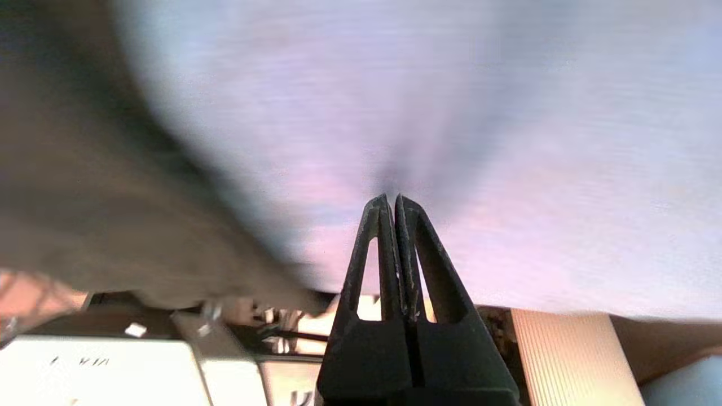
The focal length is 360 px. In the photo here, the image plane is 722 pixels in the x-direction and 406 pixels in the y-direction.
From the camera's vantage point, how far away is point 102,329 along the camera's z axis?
382 mm

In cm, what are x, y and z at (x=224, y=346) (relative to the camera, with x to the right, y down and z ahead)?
(-14.6, 14.8, 38.0)

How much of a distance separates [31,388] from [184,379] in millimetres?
150

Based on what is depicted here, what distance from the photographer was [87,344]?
0.370 m

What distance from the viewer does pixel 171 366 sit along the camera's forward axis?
375mm

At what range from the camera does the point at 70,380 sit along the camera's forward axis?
36.9cm

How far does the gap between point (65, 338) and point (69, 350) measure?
1.4cm

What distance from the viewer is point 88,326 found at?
0.386 meters

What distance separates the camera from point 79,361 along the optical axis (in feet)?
1.212

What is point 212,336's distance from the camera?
0.386m

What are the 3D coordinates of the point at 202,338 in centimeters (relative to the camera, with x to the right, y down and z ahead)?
(-17.2, 14.1, 38.5)

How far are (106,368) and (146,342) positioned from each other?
47 millimetres

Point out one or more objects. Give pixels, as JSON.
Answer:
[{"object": "blue sheet", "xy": [507, 140]}, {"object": "garment", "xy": [85, 197]}]

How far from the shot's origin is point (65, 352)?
14.53 inches

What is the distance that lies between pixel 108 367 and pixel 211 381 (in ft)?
0.347
